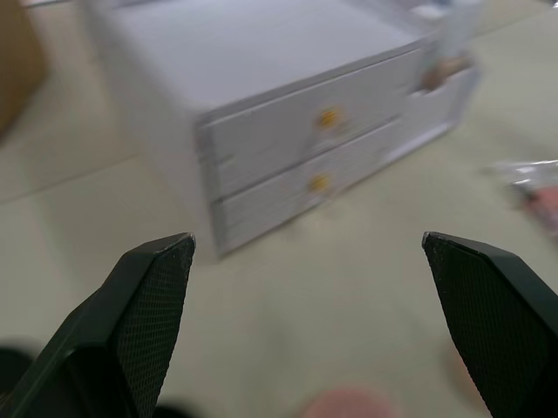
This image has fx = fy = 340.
Which is closest to the camera between the point at (200, 131) and the point at (467, 355)?
point at (467, 355)
how far away is the point at (21, 102) from the camera in this shot
Measure in centimetres. Digits only.
32.1
does the point at (159, 15) sit closer to the lens than the point at (186, 283) does
No
farther from camera: the point at (91, 302) than the point at (450, 327)?
No
So how far is the point at (467, 355) from the point at (186, 283) in centimetres? Digits only.
7.2
